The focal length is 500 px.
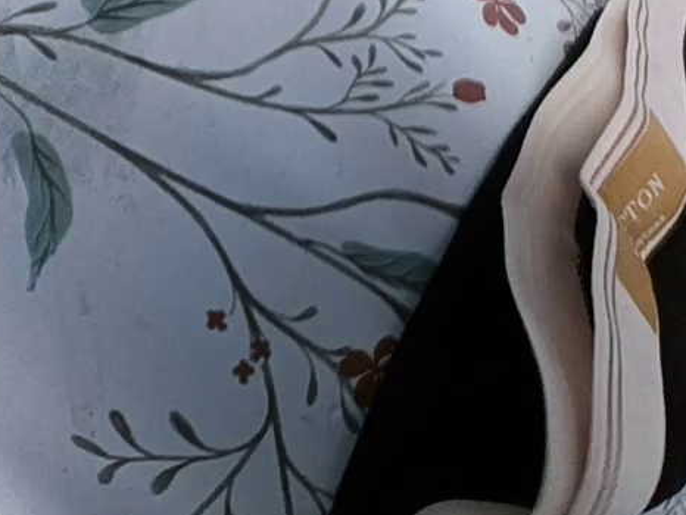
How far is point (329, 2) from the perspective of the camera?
0.320ft

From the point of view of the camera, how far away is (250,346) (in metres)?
0.089

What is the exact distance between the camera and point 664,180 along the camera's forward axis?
0.347 ft

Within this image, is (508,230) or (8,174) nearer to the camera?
(8,174)

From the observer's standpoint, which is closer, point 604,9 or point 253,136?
point 253,136

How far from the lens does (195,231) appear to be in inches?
3.40

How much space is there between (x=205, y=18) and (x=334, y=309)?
2.46 inches

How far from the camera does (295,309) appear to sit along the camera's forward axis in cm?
9.3

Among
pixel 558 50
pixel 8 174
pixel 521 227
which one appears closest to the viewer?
pixel 8 174

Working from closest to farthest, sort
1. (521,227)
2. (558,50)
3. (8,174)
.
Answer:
(8,174)
(521,227)
(558,50)

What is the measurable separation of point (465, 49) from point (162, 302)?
0.087 m

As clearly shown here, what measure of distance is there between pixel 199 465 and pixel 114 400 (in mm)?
20

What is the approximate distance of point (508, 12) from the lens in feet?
0.381

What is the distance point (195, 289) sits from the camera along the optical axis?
0.086 metres

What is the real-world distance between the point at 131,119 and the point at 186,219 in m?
0.021

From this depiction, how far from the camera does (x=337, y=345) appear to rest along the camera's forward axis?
0.095 m

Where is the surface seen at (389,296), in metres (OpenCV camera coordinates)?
(0.009, 0.008, 0.100)

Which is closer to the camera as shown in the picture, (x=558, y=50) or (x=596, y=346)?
(x=596, y=346)

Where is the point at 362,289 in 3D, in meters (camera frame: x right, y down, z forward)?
(0.004, 0.006, 0.098)

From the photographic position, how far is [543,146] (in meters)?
0.106

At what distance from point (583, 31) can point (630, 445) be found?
0.383 ft

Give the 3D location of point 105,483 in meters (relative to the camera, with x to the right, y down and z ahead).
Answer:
(-0.044, 0.040, 0.078)

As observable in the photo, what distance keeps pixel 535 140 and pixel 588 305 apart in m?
0.041
